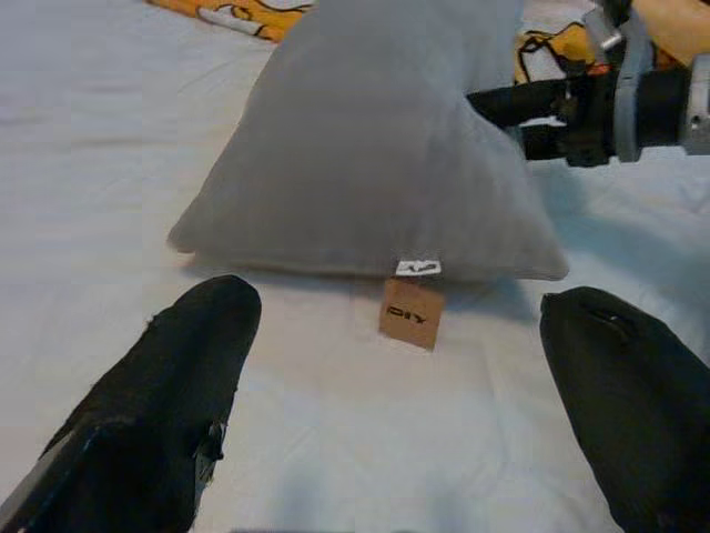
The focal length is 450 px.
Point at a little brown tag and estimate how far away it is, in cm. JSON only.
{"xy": [411, 315], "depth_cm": 32.1}
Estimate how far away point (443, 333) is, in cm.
32.3
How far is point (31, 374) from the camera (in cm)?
30.7
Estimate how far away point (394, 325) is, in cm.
32.2
